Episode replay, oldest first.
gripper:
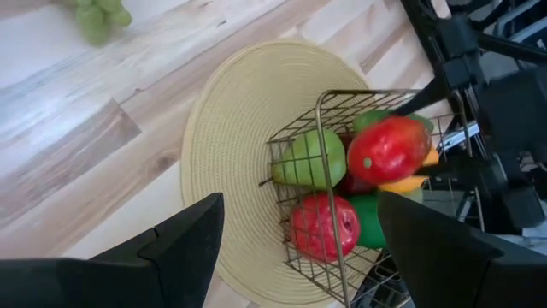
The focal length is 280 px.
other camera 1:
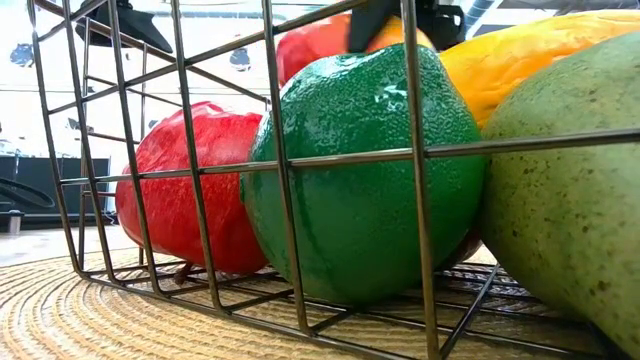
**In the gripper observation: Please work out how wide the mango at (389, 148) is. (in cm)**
About 5.4 centimeters, judging by the image.

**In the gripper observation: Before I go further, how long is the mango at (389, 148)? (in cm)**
Estimated 7.7 centimeters.

